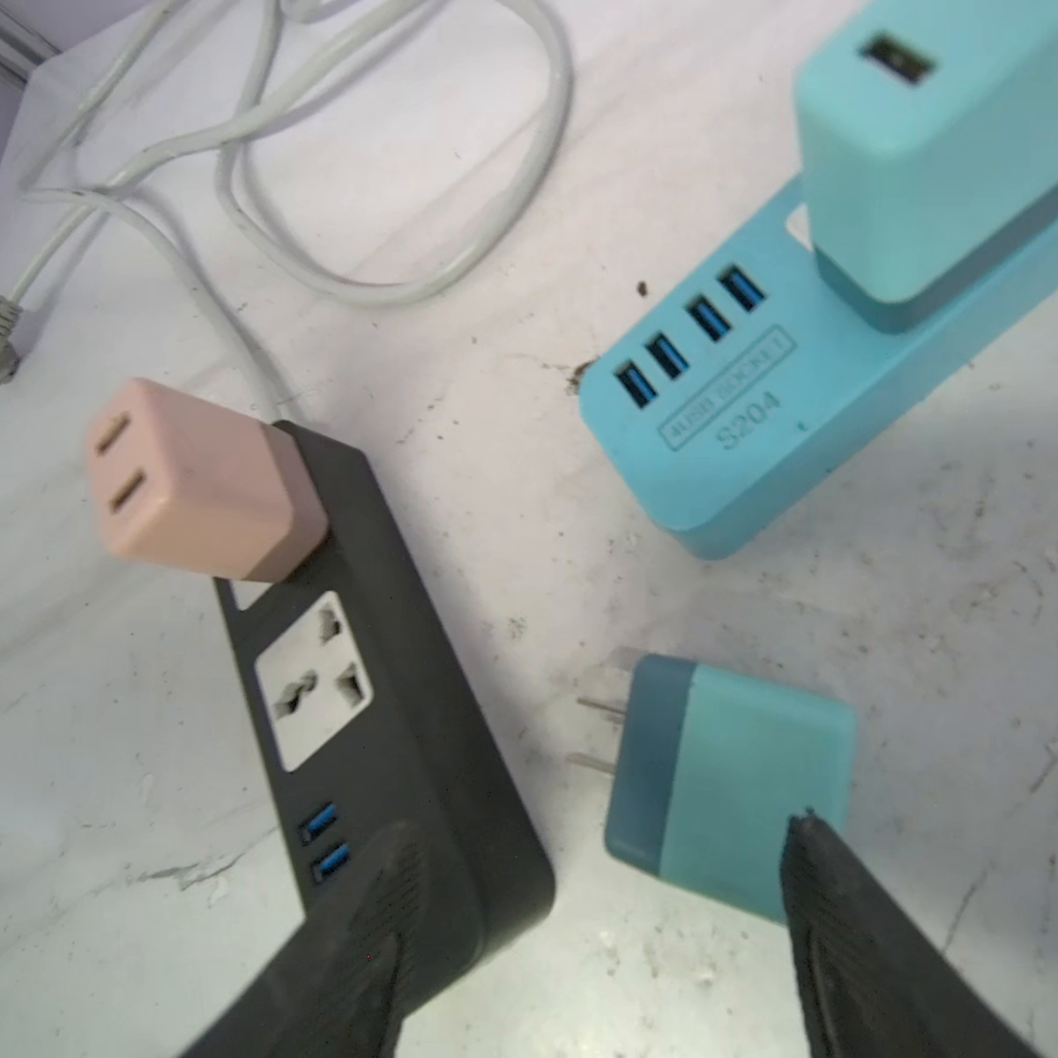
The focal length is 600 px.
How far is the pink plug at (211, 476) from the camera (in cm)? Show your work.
Physical span ≈ 4.3 cm
Edges: (179, 570), (235, 411)
Span in pixels = √((235 - 179)² + (570 - 411)²) = 169 px
Distance from the camera = focal length × physical span / span in pixels = 600 × 4.3 / 169 = 15.3 cm
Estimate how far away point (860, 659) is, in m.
0.137
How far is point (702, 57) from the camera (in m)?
0.194
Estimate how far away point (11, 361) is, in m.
0.350
